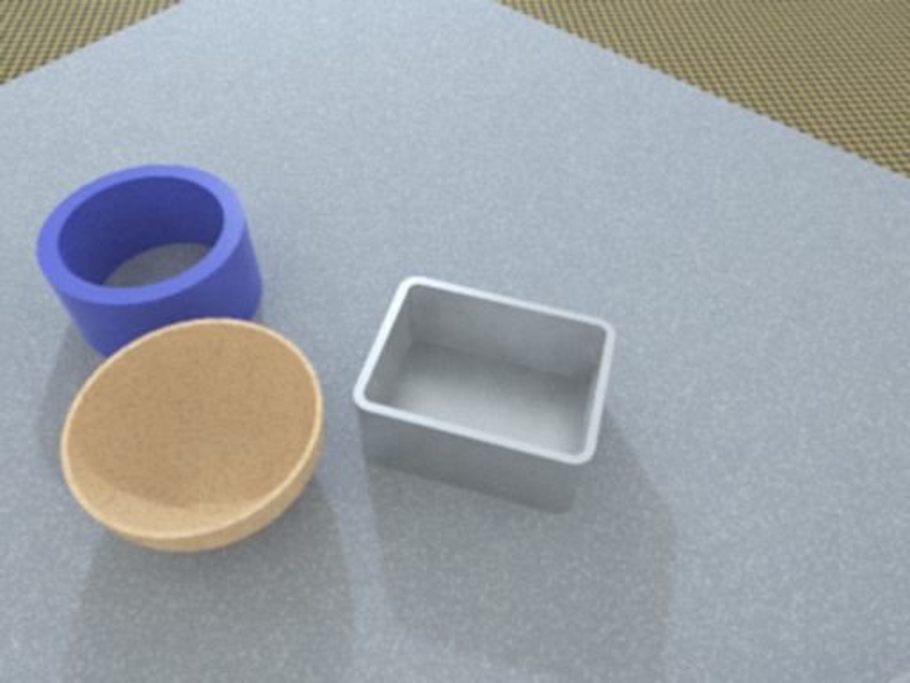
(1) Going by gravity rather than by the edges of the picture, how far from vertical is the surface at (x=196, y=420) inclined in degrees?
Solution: 57
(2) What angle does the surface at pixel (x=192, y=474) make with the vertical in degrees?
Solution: 90
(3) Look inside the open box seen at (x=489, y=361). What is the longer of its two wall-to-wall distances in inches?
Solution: 4
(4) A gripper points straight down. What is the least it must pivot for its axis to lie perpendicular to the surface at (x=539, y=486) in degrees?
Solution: 90
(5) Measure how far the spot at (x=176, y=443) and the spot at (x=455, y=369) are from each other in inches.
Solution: 5
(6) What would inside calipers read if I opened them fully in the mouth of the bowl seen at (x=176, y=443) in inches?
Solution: 4
